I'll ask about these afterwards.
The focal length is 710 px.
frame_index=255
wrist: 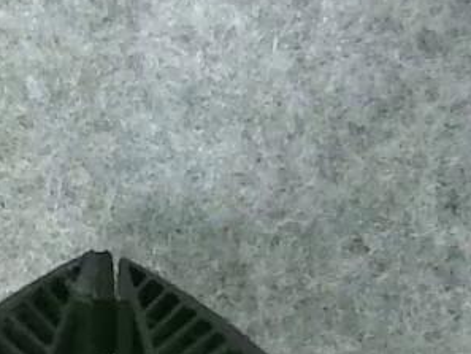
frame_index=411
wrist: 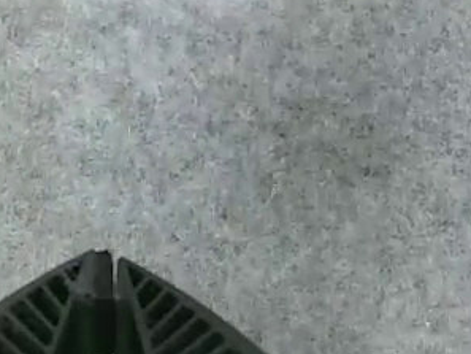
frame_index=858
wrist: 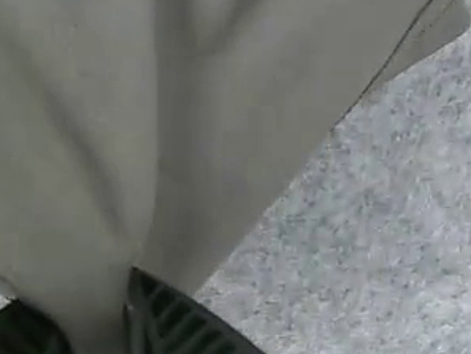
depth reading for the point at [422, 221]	10 inches
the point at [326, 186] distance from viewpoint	9 inches
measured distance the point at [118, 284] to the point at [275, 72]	4 inches
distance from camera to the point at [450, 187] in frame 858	10 inches
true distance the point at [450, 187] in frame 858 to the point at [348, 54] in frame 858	3 inches
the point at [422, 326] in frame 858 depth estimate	11 inches
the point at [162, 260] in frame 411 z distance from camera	10 inches
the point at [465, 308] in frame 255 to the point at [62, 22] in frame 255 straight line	4 inches
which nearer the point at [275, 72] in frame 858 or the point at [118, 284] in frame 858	The point at [118, 284] in frame 858
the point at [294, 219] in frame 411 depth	11 inches
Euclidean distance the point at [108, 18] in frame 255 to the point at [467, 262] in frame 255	3 inches
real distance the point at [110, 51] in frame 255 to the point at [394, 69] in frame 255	2 inches
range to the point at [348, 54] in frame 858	8 inches
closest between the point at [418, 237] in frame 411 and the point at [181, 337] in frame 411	The point at [181, 337] in frame 411
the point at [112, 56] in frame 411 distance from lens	10 inches
